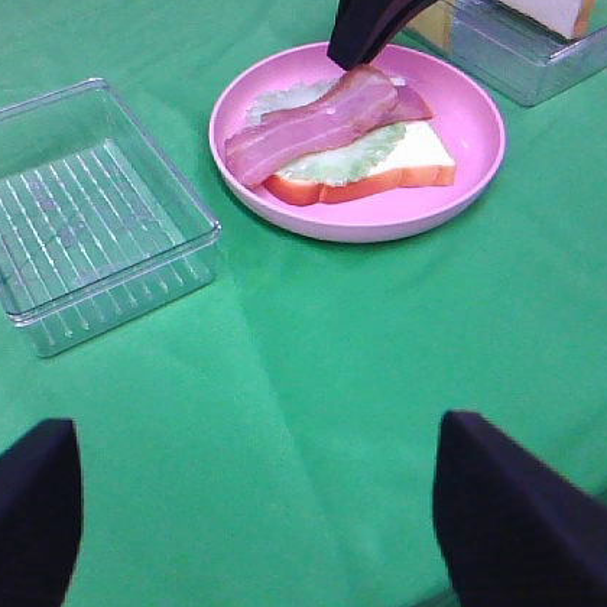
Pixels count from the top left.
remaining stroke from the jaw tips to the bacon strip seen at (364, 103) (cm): 43.4
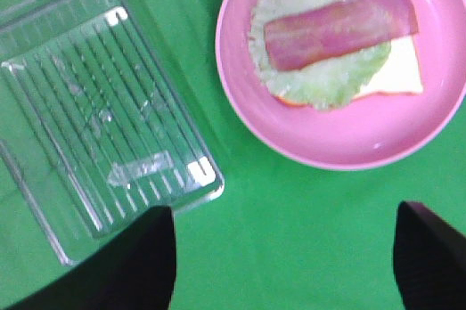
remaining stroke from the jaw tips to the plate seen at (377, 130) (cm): 25.1
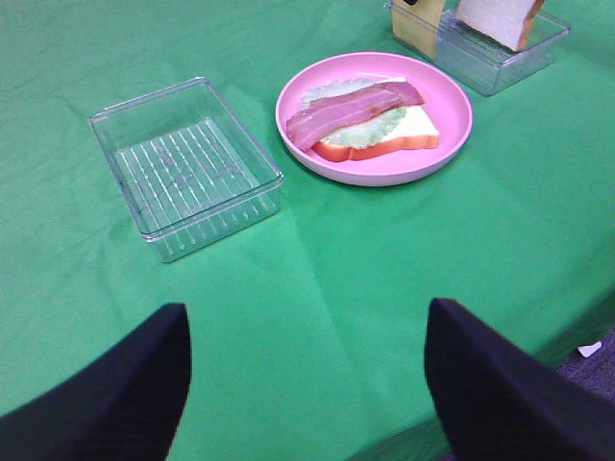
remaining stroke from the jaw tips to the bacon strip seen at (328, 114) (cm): 41.1
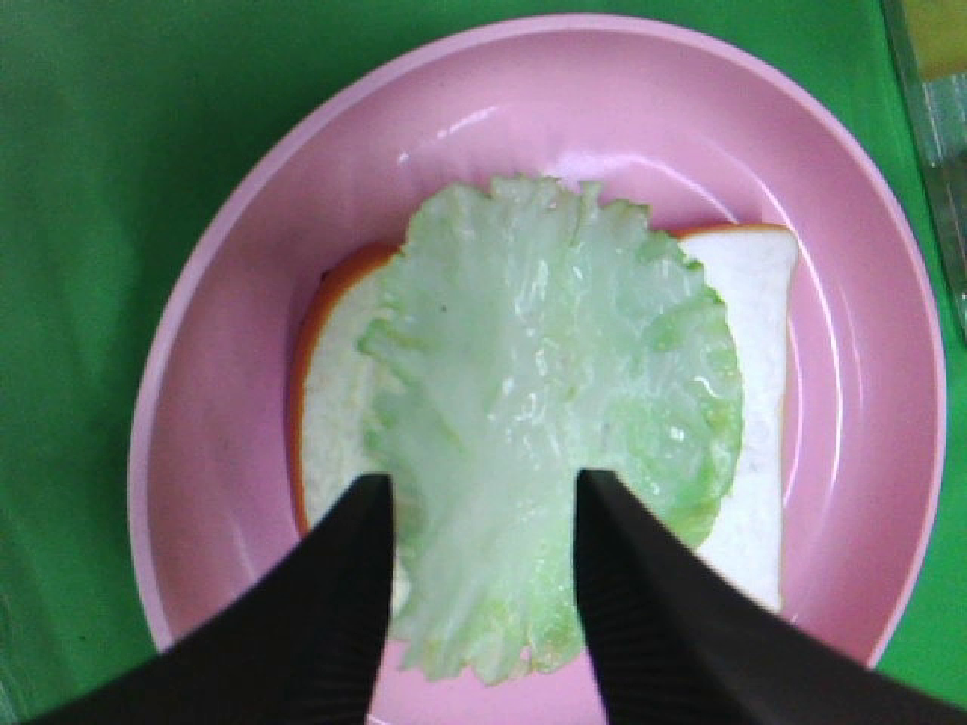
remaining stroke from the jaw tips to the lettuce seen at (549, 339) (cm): 5.6
